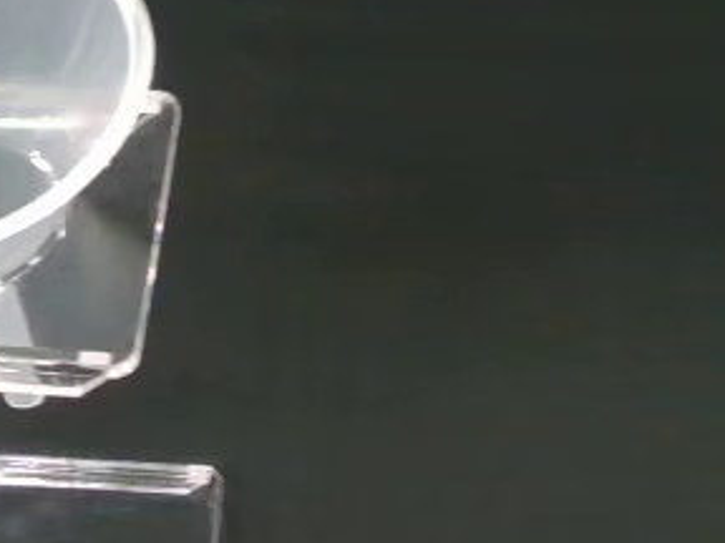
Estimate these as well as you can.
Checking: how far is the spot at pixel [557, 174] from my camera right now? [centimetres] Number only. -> 55.9
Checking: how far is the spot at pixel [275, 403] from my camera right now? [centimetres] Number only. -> 49.4
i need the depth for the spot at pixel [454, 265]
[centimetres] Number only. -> 53.2
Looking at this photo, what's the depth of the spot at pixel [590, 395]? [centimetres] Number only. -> 49.8
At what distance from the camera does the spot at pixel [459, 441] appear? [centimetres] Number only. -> 48.6
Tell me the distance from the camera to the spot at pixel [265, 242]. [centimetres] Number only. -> 53.8
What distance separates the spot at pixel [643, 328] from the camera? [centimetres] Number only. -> 51.6
